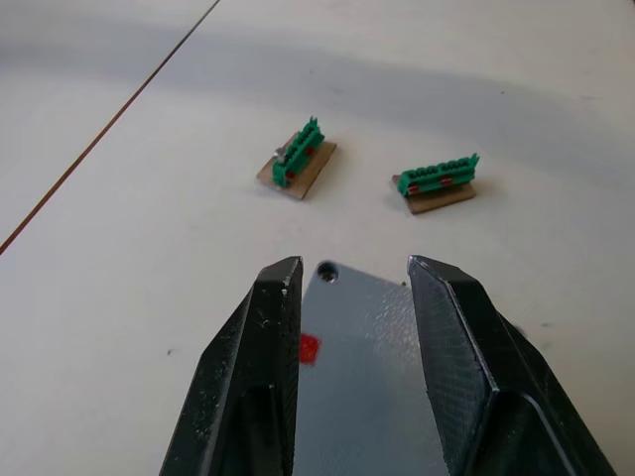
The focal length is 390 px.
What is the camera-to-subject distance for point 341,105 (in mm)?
276

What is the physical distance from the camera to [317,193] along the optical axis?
22.8 cm

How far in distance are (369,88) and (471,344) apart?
0.258 m

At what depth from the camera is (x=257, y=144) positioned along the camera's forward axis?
0.816ft

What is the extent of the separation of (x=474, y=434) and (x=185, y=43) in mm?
336

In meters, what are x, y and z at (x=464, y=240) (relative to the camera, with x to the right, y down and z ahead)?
(0.081, 0.002, 0.214)

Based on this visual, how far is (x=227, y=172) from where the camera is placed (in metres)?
0.233

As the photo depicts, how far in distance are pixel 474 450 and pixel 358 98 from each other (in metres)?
0.257

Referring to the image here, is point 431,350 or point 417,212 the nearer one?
point 431,350

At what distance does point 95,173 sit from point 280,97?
0.130 metres

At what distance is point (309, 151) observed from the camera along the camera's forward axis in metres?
0.231

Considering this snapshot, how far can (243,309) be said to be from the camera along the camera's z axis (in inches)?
2.87

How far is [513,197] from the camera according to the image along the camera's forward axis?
0.769 ft

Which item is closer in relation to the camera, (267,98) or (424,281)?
(424,281)

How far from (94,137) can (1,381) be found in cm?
15.0

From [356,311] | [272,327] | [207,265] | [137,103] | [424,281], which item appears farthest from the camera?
[137,103]

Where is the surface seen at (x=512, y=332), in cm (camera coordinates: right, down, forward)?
(3.4, 1.7, 6.7)

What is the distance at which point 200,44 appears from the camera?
0.309m

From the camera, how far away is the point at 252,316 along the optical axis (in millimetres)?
70

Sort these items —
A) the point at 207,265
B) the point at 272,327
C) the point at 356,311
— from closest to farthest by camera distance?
the point at 272,327 → the point at 356,311 → the point at 207,265

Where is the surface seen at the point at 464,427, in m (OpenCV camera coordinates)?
(0.025, 0.032, 0.065)

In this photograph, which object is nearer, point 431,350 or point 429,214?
point 431,350

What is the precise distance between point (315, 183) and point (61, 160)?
15.3cm
